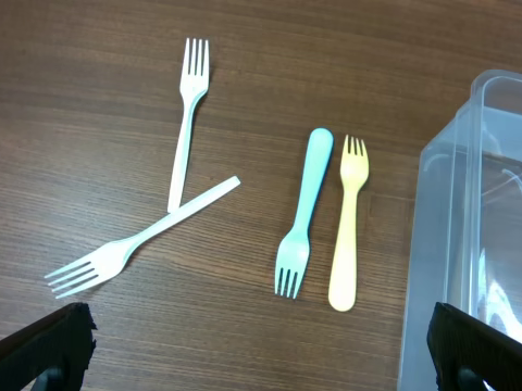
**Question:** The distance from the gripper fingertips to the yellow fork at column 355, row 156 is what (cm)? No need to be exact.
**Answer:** approximately 25 centimetres

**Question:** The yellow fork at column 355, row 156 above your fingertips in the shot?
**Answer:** yes

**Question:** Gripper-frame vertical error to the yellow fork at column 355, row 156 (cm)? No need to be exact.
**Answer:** 4 centimetres down

